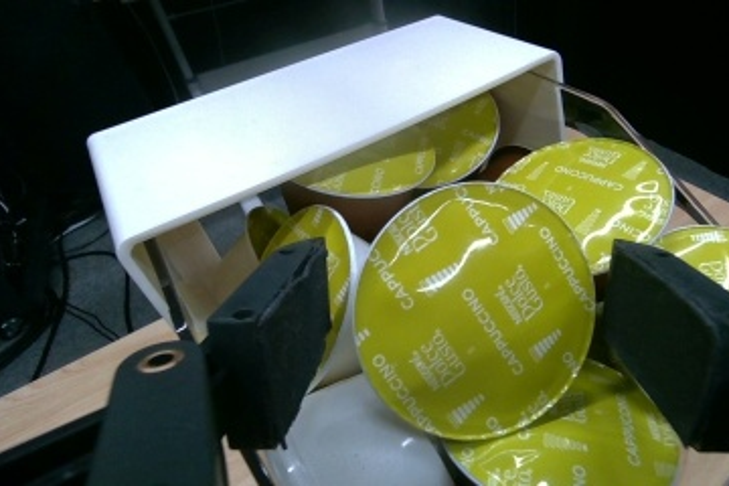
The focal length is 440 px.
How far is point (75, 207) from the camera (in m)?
1.636
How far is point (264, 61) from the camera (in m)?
1.623
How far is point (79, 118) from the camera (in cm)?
130.7
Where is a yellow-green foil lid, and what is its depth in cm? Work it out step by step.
Location: (474, 304)
Edges: (474, 183), (474, 438)
Size in pixels = 438 - 183 = 255 px
True size ~ 5.2 cm
Depth = focal length * true size / size in pixels = 440 * 5.2 / 255 = 9.0 cm
